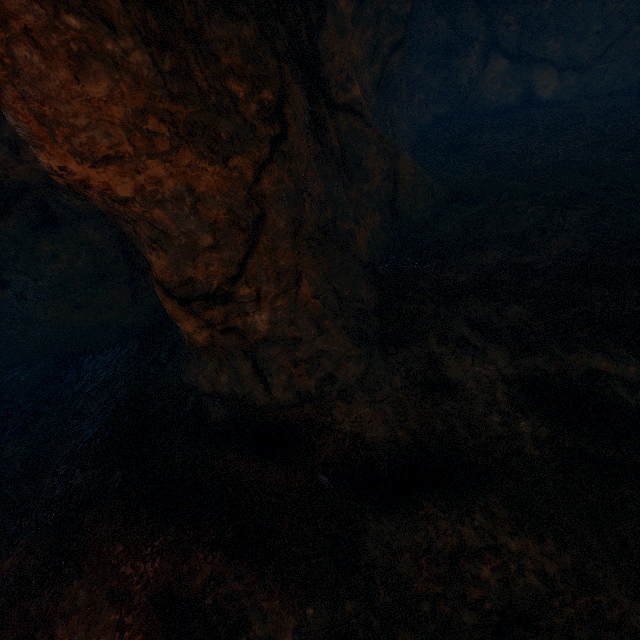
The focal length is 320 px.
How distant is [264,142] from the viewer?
269cm

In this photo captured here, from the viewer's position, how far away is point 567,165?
490 cm

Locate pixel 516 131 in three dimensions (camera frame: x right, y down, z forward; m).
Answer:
(4.01, -3.85, 6.53)

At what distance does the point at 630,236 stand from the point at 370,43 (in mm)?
4882

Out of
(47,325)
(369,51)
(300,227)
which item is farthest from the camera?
(369,51)

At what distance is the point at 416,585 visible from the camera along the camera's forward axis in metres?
1.88

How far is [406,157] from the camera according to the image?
493 cm

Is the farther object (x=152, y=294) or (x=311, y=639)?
(x=152, y=294)

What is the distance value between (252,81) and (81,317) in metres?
4.28

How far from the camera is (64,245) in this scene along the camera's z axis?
14.9 feet

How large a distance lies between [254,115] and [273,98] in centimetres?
31

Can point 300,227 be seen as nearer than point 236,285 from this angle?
No

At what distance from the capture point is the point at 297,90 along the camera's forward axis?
3094mm

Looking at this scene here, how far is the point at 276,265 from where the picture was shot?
8.77ft

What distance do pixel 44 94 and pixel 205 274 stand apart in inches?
53.8

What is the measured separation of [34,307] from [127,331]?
4.79ft

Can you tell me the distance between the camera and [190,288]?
255 cm

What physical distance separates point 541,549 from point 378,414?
4.19 feet

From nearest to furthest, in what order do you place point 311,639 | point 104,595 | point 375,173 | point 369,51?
1. point 311,639
2. point 104,595
3. point 375,173
4. point 369,51

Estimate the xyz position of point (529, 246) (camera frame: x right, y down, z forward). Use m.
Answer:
(2.50, -0.88, 3.81)

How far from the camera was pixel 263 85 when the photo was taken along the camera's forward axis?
268 cm

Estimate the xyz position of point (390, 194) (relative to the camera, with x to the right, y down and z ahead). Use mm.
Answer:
(1040, -1852, 4723)

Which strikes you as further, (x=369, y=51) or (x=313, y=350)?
(x=369, y=51)
